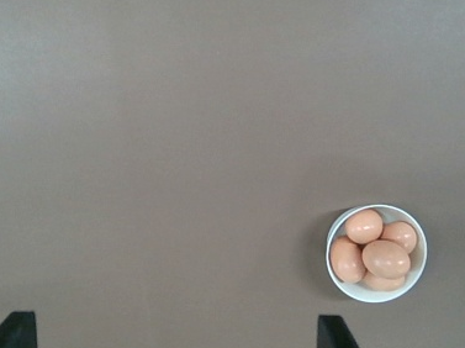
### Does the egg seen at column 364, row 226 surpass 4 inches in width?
No.

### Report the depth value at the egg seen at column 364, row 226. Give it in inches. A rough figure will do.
22 inches.

